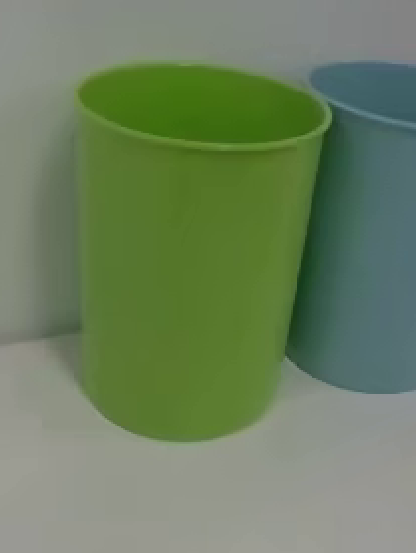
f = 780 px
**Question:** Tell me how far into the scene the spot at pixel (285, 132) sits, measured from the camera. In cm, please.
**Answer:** Estimated at 55.6 cm.

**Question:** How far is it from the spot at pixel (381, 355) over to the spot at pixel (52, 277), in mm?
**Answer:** Roughly 263 mm in a straight line.

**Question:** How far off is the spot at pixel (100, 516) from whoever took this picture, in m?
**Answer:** I'd say 0.485 m.

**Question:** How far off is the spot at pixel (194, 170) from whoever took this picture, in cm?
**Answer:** I'd say 44.1 cm.

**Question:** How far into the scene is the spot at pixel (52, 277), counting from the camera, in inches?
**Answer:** Estimated at 24.6 in.

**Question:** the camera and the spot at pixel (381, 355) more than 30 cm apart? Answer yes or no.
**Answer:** Yes.

